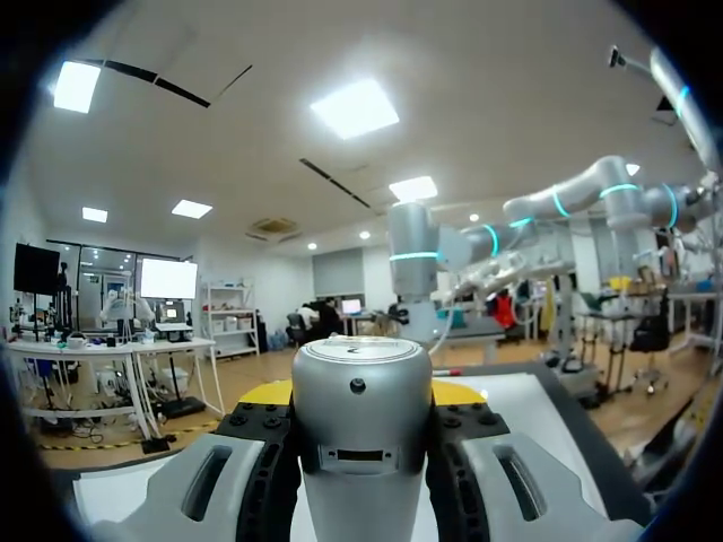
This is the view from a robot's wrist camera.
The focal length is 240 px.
> what depth is the spot at (374, 94) at
Approx. 1.5 meters
> what depth is the spot at (503, 195) at
Approx. 3.4 meters
> what depth is the spot at (410, 138) at
Approx. 2.2 meters
> what depth is the spot at (557, 282) at
Approx. 1.7 meters
> what depth is the spot at (221, 151) at
Approx. 1.9 meters
